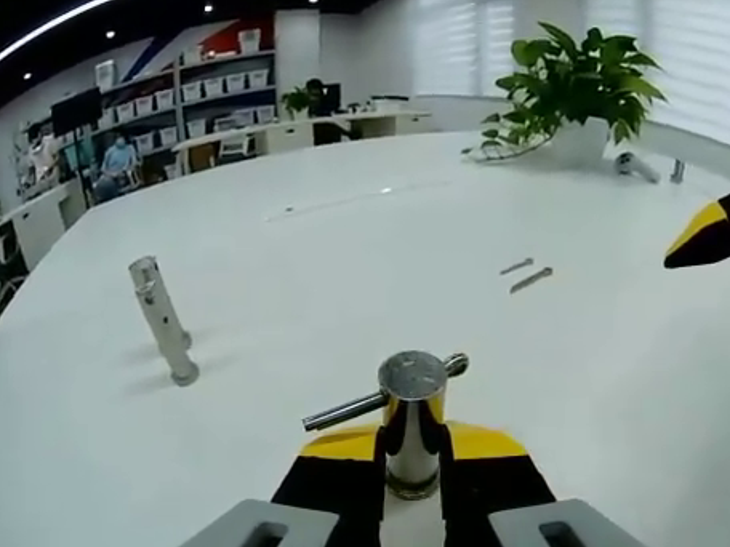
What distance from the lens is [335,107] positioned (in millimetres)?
3257

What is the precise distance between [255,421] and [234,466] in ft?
0.092

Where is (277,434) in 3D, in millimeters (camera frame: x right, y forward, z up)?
(-44, 147, -76)

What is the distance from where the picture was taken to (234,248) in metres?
0.342

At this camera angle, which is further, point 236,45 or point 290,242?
point 236,45

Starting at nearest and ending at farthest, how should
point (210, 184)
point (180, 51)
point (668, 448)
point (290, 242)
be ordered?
point (668, 448) → point (290, 242) → point (210, 184) → point (180, 51)

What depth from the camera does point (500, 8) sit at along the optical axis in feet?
7.287

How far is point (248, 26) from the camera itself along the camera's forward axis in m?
3.860

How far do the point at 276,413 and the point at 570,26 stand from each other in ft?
9.733

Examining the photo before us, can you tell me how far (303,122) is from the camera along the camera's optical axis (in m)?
2.614

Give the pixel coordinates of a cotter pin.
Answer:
(351, 405)

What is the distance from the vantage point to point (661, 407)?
4.69 inches

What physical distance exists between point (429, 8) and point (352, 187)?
3.916m

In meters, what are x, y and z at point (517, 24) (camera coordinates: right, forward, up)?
(1.246, 2.143, 2.199)

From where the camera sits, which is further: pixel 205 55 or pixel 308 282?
pixel 205 55

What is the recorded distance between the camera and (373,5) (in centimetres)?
390.5

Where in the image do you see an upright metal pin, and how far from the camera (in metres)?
(412, 402), 0.088 metres

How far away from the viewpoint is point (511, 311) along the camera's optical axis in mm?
213

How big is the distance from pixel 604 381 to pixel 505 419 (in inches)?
2.62
